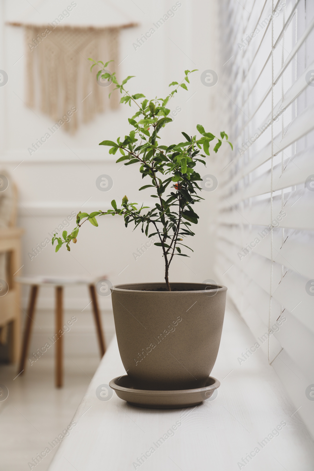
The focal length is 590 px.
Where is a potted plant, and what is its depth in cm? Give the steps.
Position in the image: (167, 306)
Endpoints: (132, 76), (172, 389)
Span in pixels = √((172 − 132)² + (389 − 76)²) = 316 px
True span ≈ 47.6 cm
Distance from the camera = focal length × true span ÷ span in pixels = 590 × 47.6 ÷ 316 = 88.9 cm
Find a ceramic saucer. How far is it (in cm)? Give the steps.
Position in the image: (162, 396)
Endpoints: (110, 386), (212, 395)
Span in pixels = √((212 − 110)² + (395 − 386)²) = 102 px
True span ≈ 14.9 cm
Distance from the camera = focal length × true span ÷ span in pixels = 590 × 14.9 ÷ 102 = 86.2 cm
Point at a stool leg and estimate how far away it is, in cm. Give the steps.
Position in the image: (59, 337)
Endpoints: (59, 286), (59, 387)
Span in pixels = 387 − 286 = 101 px
True span ≈ 40.0 cm
Distance from the camera = focal length × true span ÷ span in pixels = 590 × 40.0 ÷ 101 = 233.7 cm
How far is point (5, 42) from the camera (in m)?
2.727
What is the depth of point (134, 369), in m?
0.888
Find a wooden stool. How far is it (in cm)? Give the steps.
Position in the image: (59, 318)
Endpoints: (56, 386), (59, 278)
Span in pixels = √((59 − 56)² + (386 − 278)²) = 108 px
True span ≈ 44.1 cm
Distance from the camera = focal length × true span ÷ span in pixels = 590 × 44.1 ÷ 108 = 240.9 cm
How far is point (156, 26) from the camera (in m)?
2.676
